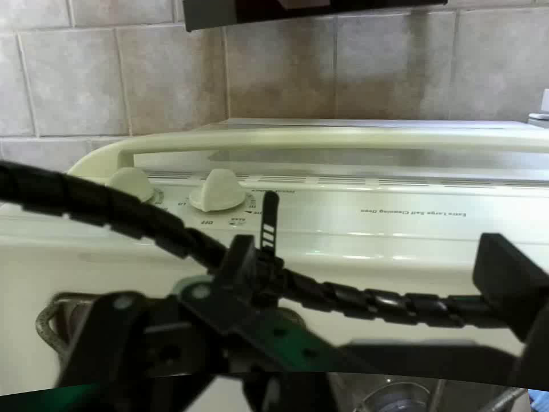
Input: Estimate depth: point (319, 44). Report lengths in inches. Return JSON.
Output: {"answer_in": 34.4}
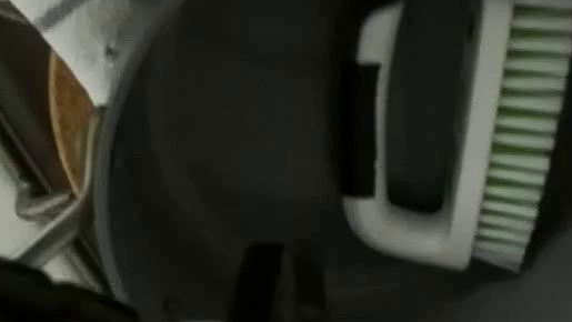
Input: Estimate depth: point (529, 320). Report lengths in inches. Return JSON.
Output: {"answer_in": 12.1}
